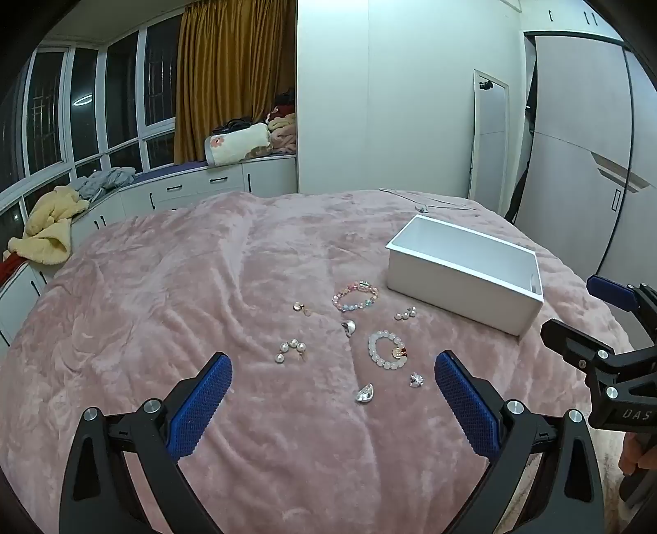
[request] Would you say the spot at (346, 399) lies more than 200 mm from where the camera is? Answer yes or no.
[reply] Yes
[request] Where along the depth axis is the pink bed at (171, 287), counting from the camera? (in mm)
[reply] About 382 mm from the camera.
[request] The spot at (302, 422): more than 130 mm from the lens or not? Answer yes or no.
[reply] Yes
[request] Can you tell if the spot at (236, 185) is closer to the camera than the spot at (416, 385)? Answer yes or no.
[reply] No
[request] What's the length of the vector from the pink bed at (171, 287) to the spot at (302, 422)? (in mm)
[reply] My estimate is 318 mm.
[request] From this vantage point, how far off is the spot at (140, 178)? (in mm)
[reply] 1525 mm, roughly.
